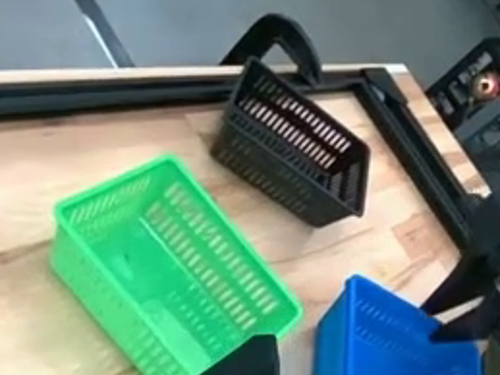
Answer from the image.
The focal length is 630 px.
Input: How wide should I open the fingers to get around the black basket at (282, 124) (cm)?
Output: Approximately 16.2 cm.
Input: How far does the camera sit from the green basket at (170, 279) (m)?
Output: That's 0.466 m.
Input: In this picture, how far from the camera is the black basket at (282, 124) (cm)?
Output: About 63.8 cm from the camera.
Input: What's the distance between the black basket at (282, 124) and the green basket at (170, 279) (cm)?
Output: Straight line: 23.9 cm.
